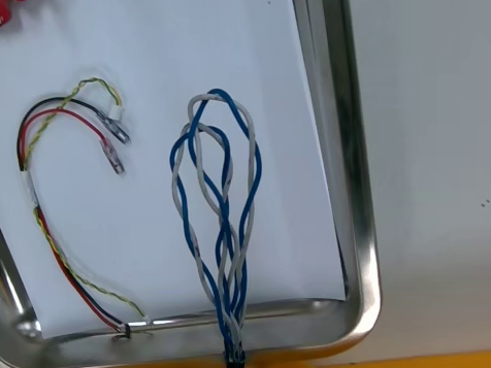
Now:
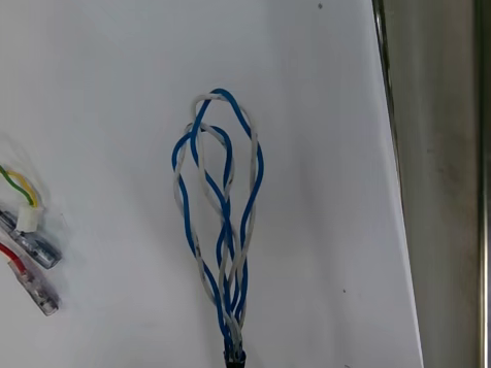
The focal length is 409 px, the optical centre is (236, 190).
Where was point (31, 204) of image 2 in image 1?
[117, 104]
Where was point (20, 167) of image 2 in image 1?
[113, 83]
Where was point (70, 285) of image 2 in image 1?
[132, 156]
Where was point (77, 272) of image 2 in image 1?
[138, 148]
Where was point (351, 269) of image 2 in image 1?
[290, 142]
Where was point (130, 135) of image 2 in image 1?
[175, 65]
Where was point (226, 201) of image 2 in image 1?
moved
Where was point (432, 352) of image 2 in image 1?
[336, 192]
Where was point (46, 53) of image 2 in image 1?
[136, 21]
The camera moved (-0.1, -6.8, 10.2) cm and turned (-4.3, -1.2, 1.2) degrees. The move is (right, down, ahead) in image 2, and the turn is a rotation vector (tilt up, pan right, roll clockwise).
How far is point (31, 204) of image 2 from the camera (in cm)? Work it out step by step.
In image 1: (117, 104)
Lens distortion: small
Without the rotation = (117, 104) rotated by (4.3, 1.2, -1.2) degrees = (122, 74)
Disparity in y = 74 − 204 = -130 px
Pixels from centre = 74 − 190 = -116 px
Depth = (focal length × move down − pixels from centre × move ahead) / disparity = (409 × (-6.8) − (-116) × 10.2) / (-130) = (-2781.2 − (-1183.2)) / (-130) = -1598 / (-130) = 12.3 cm
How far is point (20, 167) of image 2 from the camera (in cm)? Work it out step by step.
In image 1: (113, 83)
Lens distortion: small
Without the rotation = (113, 83) rotated by (4.3, 1.2, -1.2) degrees = (117, 53)
Disparity in y = 53 − 167 = -114 px
Pixels from centre = 53 − 190 = -137 px
Depth = (focal length × move down − pixels from centre × move ahead) / disparity = (409 × (-6.8) − (-137) × 10.2) / (-114) = (-2781.2 − (-1397.4)) / (-114) = -1383.8 / (-114) = 12.1 cm
